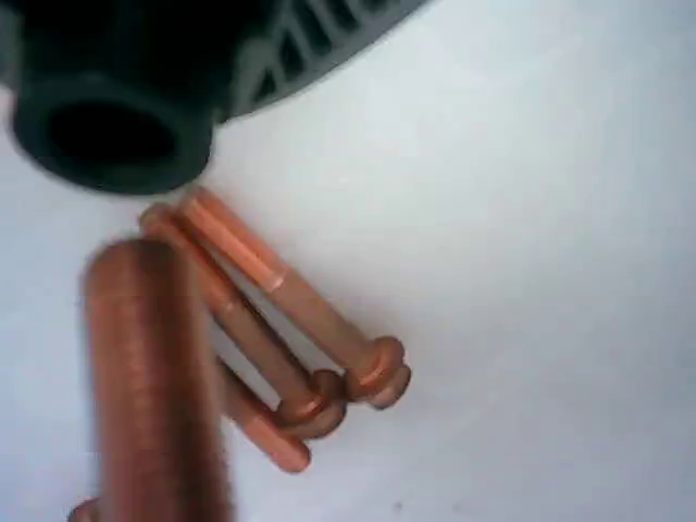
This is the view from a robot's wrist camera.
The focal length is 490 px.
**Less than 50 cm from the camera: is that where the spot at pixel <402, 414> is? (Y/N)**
Y.

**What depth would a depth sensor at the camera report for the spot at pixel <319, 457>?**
Around 21.6 cm.

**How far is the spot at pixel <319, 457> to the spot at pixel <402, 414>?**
Around 4.2 cm.

